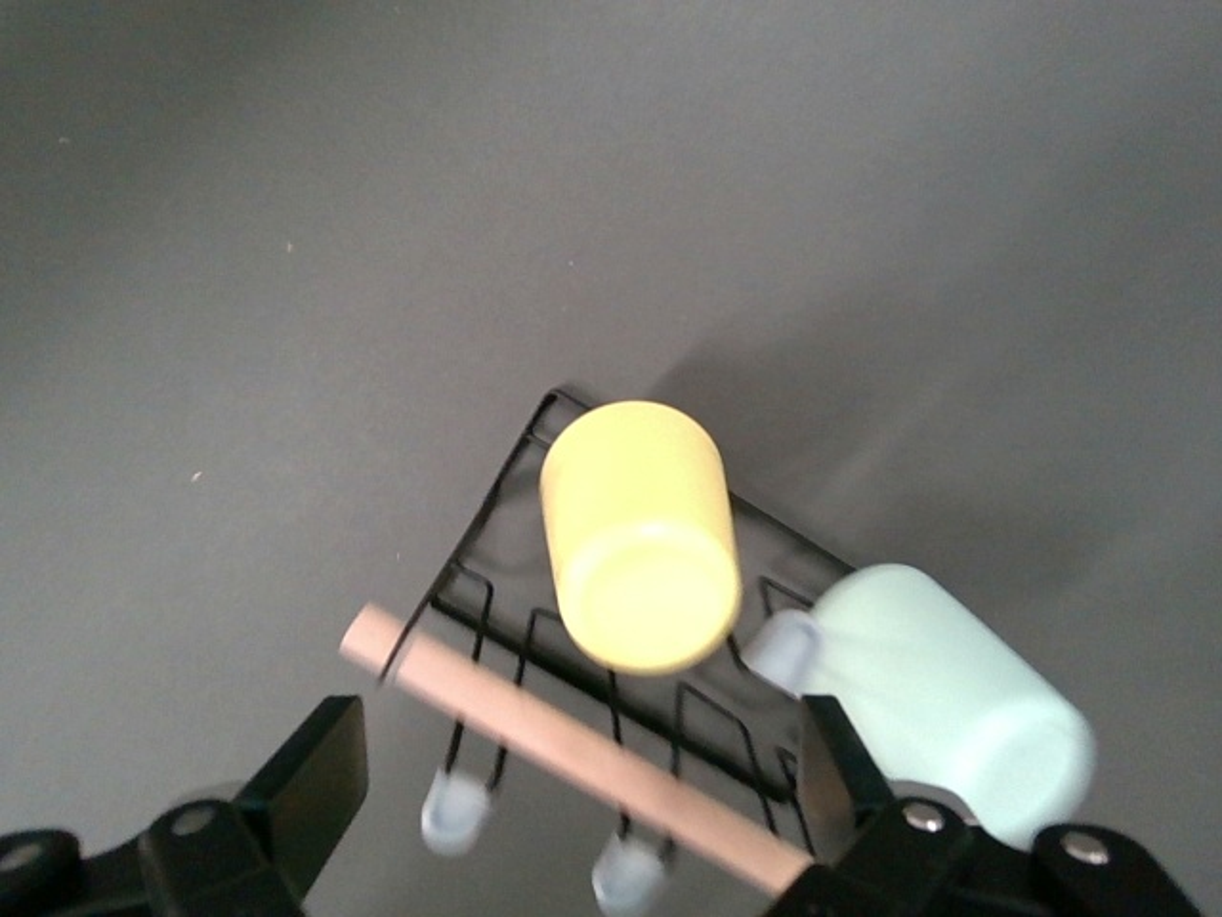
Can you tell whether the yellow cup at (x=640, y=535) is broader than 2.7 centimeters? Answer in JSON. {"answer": true}
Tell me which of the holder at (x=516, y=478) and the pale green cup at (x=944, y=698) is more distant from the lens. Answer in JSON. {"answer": "holder"}
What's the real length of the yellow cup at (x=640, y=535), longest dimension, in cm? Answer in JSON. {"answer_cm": 9.5}
